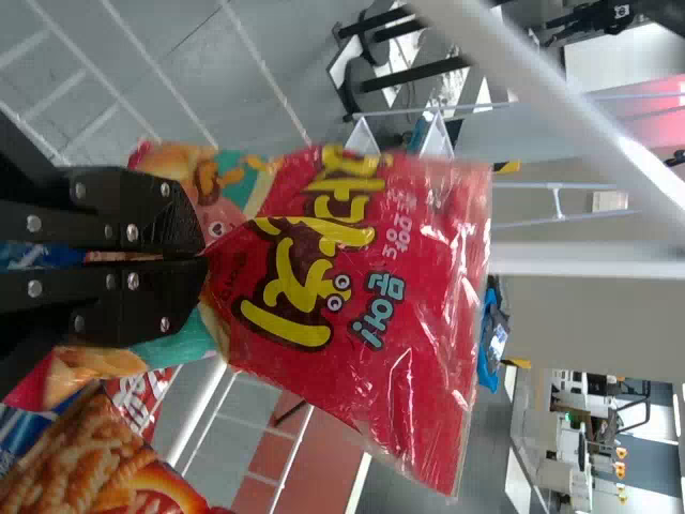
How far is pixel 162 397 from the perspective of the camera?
29.6 cm

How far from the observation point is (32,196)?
0.102m

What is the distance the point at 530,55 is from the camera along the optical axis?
0.161 meters

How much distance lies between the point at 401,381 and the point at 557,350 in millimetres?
2104

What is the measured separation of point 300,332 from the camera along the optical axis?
0.447 ft

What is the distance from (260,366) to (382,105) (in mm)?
2571

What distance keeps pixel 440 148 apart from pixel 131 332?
201.8cm

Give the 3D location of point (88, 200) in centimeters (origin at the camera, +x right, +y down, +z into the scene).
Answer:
(-6.8, -1.4, 11.0)

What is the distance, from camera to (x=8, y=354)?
0.321 ft

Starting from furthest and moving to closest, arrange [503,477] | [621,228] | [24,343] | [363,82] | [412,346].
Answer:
[503,477], [363,82], [621,228], [412,346], [24,343]

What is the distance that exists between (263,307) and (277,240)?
2.3 centimetres

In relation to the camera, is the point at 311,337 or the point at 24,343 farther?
the point at 311,337

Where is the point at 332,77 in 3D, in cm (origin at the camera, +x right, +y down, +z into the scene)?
(-7.4, -87.3, 207.1)

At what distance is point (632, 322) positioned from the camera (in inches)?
66.75

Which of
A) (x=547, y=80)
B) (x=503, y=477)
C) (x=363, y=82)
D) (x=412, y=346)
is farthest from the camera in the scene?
(x=503, y=477)

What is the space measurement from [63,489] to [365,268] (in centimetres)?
17.3

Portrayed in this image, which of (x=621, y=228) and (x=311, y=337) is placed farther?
(x=621, y=228)

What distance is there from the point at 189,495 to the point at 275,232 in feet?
0.451

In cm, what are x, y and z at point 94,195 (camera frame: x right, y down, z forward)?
(-6.8, -1.6, 11.2)

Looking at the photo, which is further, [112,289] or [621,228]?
[621,228]

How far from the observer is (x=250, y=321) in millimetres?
143

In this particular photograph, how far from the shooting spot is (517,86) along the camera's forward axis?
0.170m

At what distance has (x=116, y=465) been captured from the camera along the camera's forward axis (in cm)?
19.8
